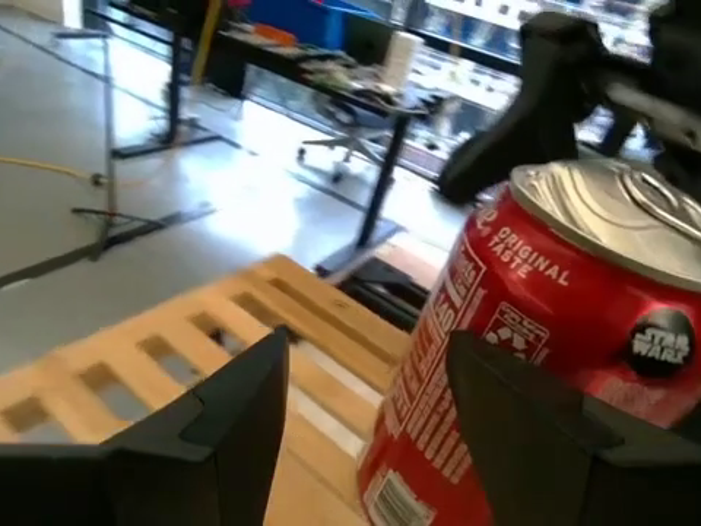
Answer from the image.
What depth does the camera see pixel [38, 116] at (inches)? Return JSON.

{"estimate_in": 103.2}

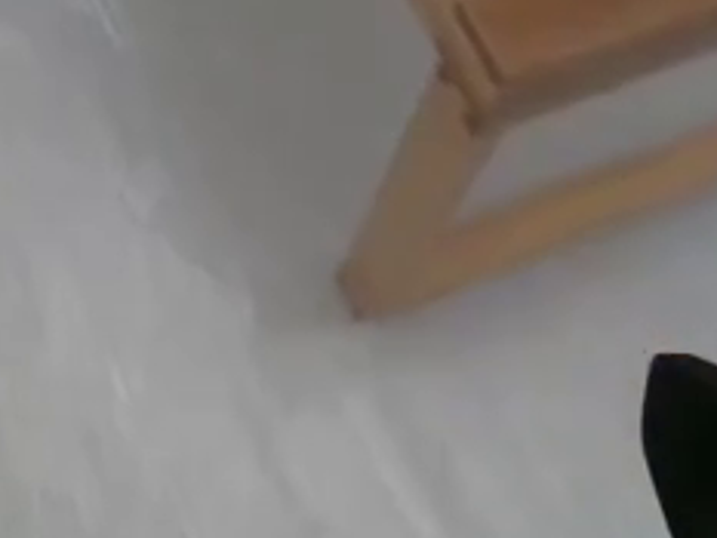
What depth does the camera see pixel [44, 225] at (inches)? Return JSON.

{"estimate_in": 13.8}

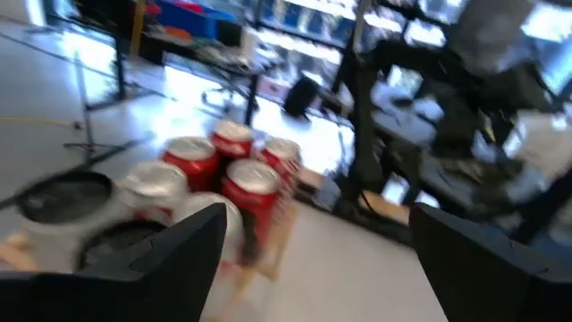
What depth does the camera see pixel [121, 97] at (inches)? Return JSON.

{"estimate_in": 111.2}

